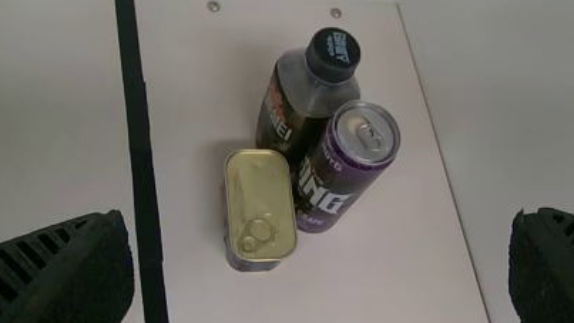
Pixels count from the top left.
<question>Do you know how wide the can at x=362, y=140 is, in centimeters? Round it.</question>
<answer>5</answer>
